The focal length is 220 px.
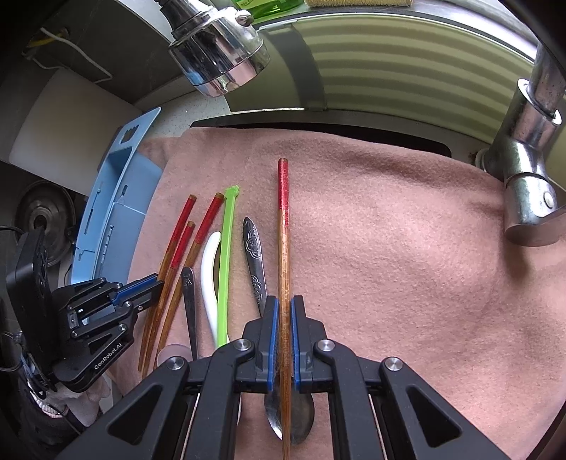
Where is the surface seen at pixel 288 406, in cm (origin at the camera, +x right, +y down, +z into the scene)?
(0.2, 9.3, 10.1)

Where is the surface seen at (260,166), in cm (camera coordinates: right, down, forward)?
(-2.1, -6.7, 17.6)

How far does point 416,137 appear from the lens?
15.2 cm

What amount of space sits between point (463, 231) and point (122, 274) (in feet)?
1.187

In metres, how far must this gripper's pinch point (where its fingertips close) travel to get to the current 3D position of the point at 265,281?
0.027

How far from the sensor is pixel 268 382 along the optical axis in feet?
0.222

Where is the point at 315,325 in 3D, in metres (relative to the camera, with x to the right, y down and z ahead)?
(0.015, 0.038, 0.098)

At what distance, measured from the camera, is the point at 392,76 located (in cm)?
12.6

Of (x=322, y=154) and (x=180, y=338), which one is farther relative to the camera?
(x=180, y=338)

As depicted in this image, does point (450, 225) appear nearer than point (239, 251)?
Yes

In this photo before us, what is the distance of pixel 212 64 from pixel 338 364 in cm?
15.1

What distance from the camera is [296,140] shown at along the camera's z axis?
16.3cm

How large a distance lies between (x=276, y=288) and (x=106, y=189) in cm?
38.8

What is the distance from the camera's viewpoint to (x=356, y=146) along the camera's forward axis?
13.8 centimetres

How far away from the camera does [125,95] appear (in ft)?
1.182

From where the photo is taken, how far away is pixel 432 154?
115 millimetres

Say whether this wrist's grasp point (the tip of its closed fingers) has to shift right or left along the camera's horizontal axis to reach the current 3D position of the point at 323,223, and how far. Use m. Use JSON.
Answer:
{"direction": "right", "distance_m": 0.024}

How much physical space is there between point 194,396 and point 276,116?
0.259 metres

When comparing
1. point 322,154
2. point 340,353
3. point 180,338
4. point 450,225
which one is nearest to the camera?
point 340,353

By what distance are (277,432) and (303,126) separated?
263mm

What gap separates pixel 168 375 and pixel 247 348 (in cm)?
3.3

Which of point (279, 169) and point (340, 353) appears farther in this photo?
point (279, 169)

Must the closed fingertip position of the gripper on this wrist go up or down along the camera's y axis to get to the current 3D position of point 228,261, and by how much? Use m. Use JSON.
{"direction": "up", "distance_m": 0.025}

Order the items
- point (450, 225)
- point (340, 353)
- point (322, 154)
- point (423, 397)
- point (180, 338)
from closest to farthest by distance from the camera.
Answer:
point (423, 397), point (340, 353), point (450, 225), point (322, 154), point (180, 338)

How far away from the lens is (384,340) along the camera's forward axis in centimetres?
10.9

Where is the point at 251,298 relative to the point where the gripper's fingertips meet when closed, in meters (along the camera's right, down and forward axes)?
(-0.025, 0.001, 0.022)

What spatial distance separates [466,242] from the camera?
0.099 m
